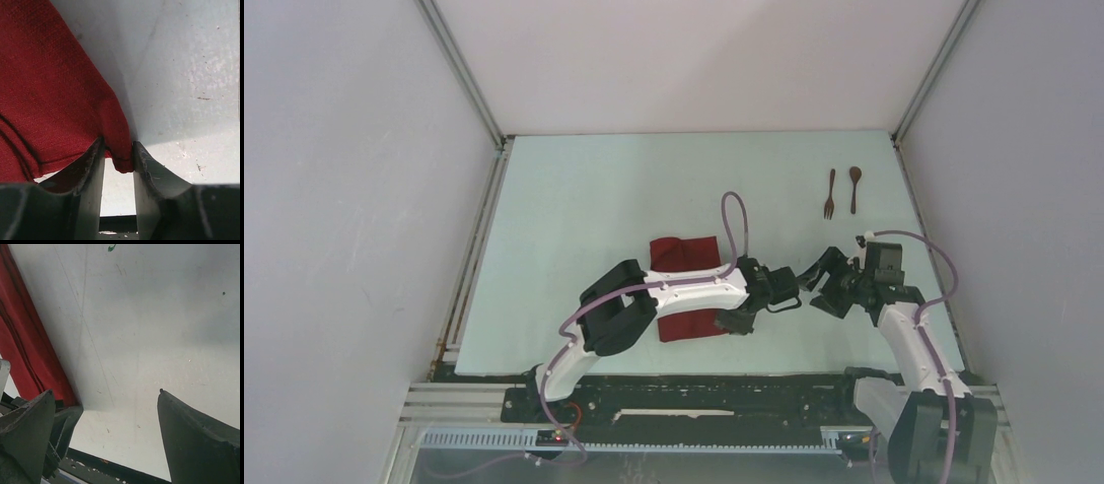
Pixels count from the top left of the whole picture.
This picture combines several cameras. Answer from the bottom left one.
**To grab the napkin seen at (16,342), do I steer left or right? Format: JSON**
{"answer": "left"}

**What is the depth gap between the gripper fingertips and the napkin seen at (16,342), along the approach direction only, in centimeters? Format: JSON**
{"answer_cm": 17.2}

